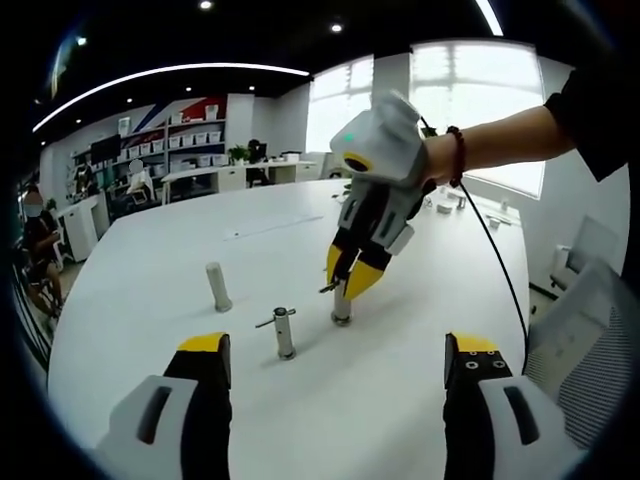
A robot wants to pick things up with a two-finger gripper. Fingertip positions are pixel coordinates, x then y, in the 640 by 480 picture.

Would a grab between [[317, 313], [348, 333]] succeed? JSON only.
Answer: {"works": false, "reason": "misses"}

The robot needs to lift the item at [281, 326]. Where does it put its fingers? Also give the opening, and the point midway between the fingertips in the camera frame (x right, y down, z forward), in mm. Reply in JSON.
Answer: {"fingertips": [[270, 321], [299, 349]], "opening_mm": 46, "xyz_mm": [-47, 86, 184]}

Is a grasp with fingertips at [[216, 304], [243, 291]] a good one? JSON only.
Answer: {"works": false, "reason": "misses"}

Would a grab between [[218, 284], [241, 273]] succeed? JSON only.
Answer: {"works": false, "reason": "finger_hits_object"}

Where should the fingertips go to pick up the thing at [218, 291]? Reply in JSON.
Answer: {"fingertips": [[203, 290], [232, 282]]}

